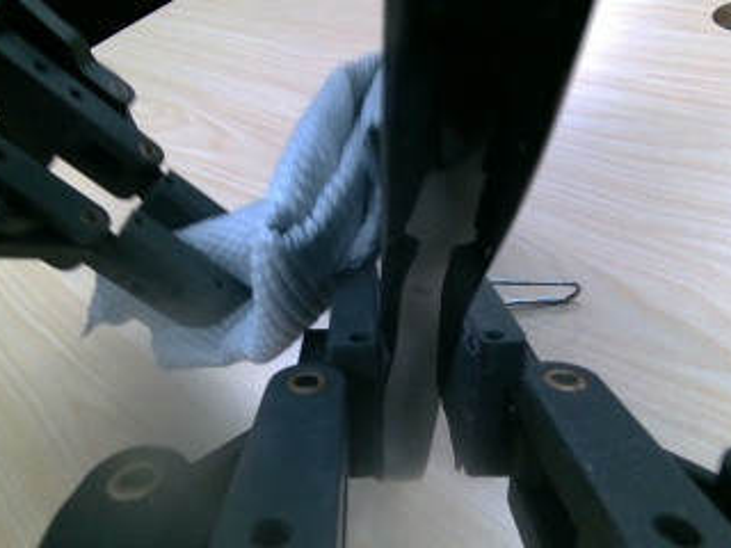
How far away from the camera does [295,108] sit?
36.3cm

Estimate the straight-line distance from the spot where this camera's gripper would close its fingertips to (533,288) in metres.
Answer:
0.13

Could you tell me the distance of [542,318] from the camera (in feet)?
0.70

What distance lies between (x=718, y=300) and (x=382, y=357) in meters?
0.19

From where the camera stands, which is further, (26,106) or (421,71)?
(26,106)

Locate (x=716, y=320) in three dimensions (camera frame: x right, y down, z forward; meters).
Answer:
(0.141, 0.019, 0.200)

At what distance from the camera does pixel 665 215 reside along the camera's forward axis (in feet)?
0.78

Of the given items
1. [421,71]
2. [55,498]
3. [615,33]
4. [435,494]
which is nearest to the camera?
[421,71]

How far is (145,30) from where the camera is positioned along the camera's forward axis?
0.52m

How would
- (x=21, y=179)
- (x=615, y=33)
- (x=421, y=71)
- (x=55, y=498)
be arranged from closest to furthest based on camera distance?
(x=421, y=71), (x=21, y=179), (x=55, y=498), (x=615, y=33)

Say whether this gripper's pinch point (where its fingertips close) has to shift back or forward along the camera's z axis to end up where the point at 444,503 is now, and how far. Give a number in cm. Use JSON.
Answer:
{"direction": "forward", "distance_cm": 6.3}

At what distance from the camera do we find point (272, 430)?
61 mm

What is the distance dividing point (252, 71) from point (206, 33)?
116mm

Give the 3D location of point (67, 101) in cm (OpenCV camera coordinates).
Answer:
(-8.1, -4.7, 13.3)

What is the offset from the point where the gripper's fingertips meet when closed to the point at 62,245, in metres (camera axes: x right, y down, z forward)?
(-0.082, -0.013, 0.008)

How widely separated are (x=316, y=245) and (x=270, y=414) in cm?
4.0

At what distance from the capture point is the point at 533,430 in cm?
6.9

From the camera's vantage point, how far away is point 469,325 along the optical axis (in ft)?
0.27

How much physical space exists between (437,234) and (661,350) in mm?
176

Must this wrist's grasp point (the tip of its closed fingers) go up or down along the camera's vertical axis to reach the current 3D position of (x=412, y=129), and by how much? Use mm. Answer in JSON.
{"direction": "up", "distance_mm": 21}

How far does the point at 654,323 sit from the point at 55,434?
26.5cm

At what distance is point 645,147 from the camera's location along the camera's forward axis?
270mm

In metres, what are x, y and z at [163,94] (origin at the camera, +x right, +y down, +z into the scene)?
(-0.171, -0.152, 0.417)

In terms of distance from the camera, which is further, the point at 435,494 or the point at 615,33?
the point at 615,33

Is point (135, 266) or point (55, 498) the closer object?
point (135, 266)

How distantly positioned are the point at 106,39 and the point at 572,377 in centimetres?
65.2

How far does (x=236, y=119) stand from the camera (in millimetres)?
368
